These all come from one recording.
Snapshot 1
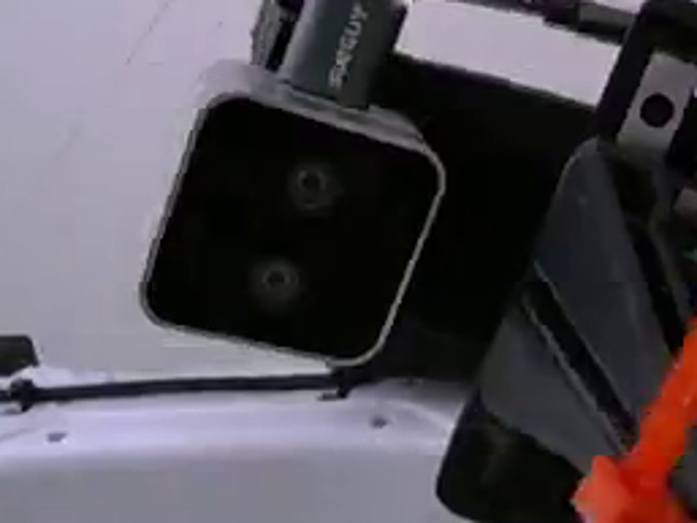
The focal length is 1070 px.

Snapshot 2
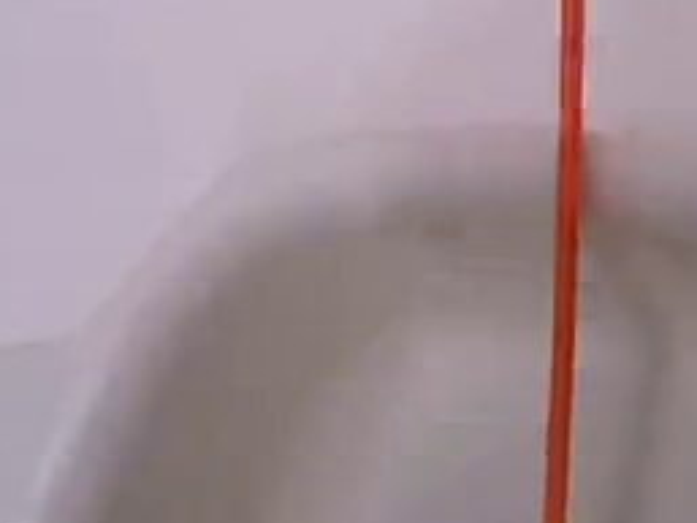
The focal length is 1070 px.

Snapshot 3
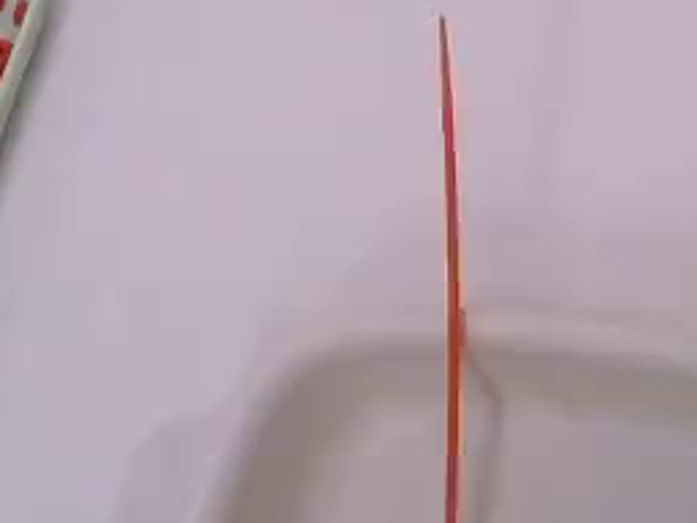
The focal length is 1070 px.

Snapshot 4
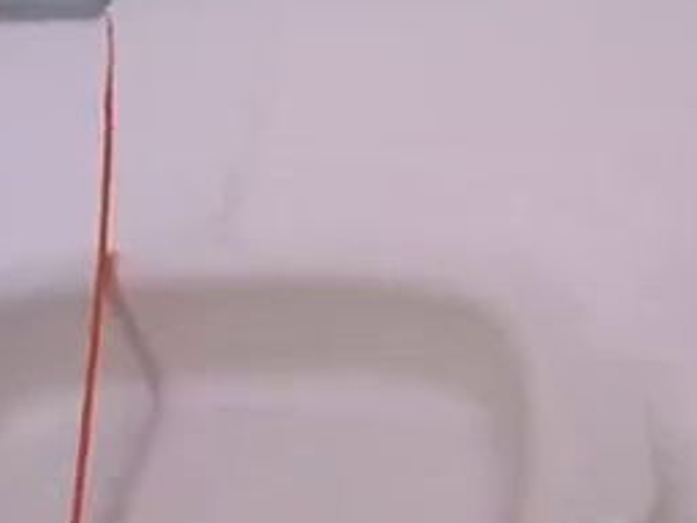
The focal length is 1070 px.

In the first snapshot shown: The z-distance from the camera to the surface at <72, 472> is three hundred nine millimetres.
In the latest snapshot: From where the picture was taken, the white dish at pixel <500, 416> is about two hundred ninety-three millimetres away.
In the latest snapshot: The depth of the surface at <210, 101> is four hundred seventy-three millimetres.
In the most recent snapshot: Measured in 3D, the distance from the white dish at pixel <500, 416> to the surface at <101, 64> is two hundred ninety-eight millimetres.
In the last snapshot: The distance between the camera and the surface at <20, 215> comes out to four hundred twenty-eight millimetres.
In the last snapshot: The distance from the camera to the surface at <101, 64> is five hundred twelve millimetres.
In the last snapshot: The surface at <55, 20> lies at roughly five hundred fifty-one millimetres from the camera.
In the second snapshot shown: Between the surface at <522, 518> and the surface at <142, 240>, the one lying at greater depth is the surface at <142, 240>.
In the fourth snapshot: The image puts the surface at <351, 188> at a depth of four hundred fourteen millimetres.
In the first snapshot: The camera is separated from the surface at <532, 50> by seven hundred ninety-six millimetres.
